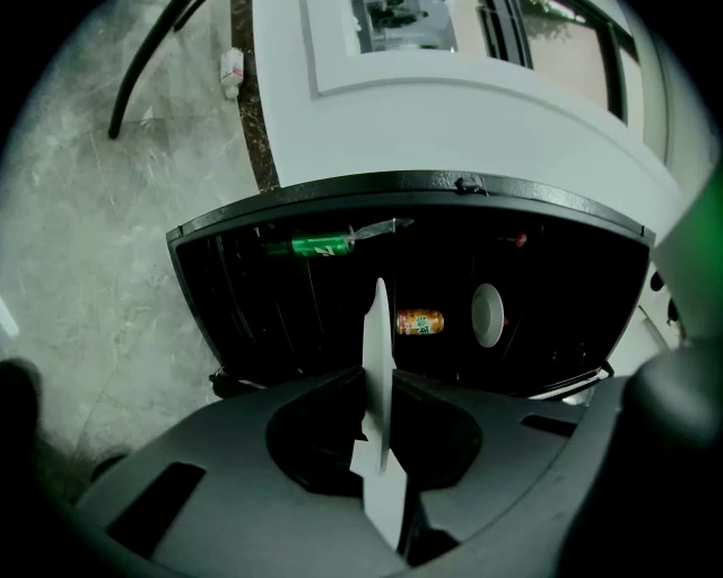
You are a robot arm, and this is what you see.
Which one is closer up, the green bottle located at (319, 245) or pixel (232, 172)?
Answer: The green bottle located at (319, 245)
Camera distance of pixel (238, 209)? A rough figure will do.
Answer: 18 cm
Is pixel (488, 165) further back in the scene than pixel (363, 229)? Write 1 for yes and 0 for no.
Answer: 1
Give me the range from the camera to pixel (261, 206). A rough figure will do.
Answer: 17 cm
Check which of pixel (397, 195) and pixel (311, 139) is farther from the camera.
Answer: Pixel (311, 139)
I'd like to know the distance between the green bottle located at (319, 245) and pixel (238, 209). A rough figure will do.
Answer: 15 cm
